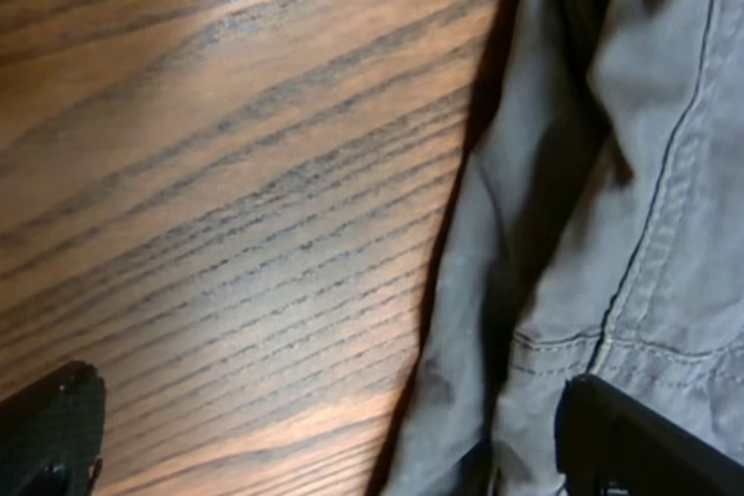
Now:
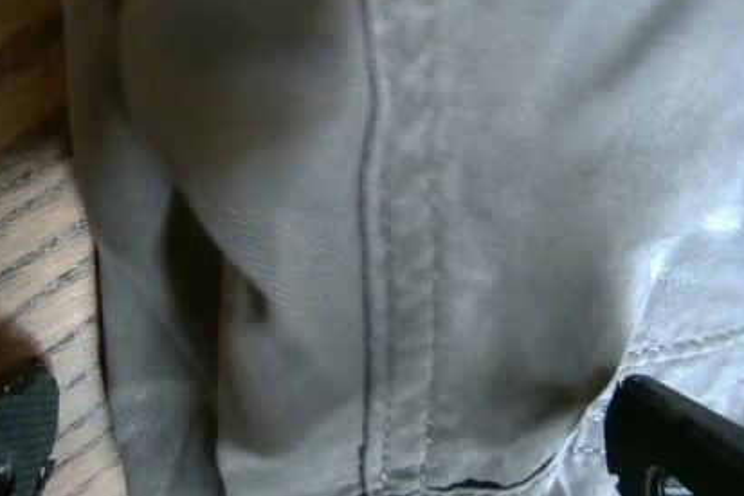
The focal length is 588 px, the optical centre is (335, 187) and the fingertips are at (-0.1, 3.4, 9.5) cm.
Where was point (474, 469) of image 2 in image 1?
[668, 335]
